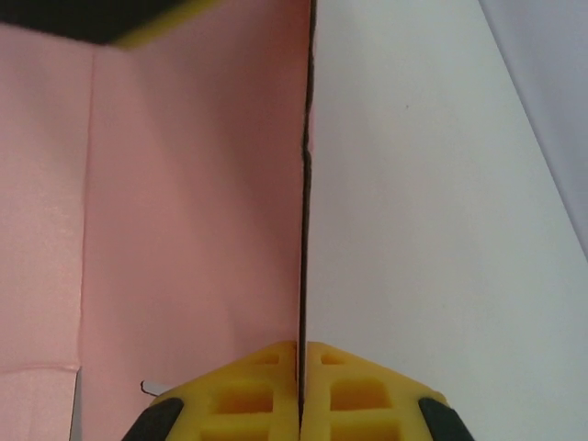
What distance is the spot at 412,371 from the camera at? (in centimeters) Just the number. 25.2
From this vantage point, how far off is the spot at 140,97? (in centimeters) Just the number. 17.0
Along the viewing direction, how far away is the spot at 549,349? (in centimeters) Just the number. 34.2
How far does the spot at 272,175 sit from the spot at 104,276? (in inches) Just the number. 3.7
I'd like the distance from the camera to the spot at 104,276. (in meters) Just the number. 0.156
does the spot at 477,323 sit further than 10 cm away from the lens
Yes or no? Yes
